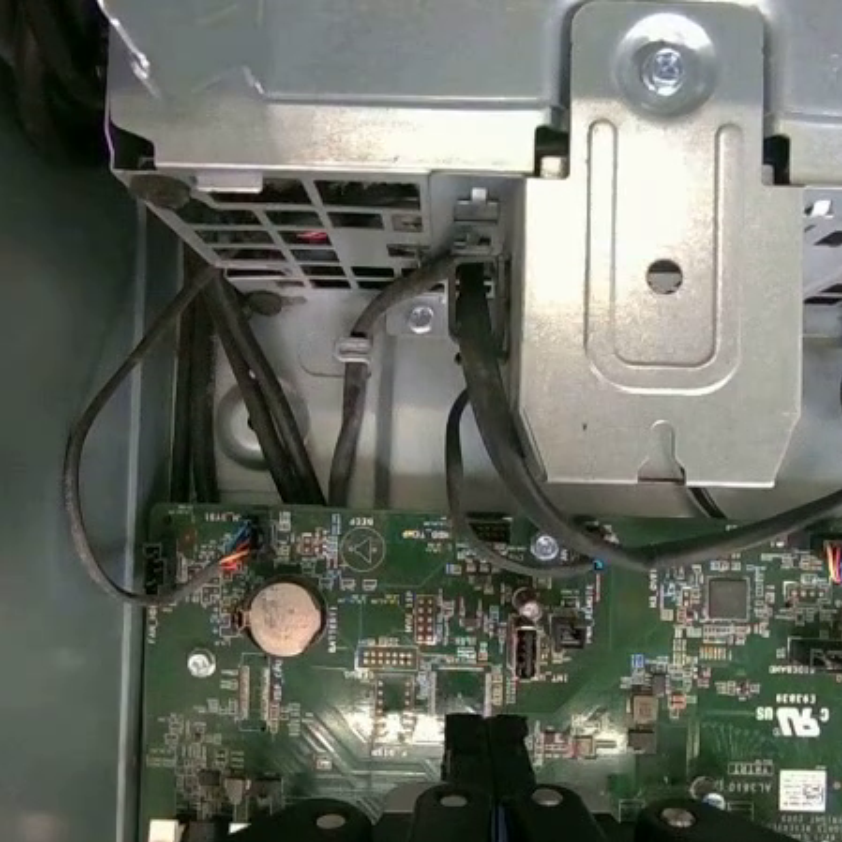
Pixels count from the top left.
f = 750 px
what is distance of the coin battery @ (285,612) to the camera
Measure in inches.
Around 7.9 inches.
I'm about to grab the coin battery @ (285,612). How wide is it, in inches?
Around 0.9 inches across.
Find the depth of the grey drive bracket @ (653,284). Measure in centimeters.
Maybe 12.8 centimeters.
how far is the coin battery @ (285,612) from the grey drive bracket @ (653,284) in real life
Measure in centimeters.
Estimated: 12.9 centimeters.
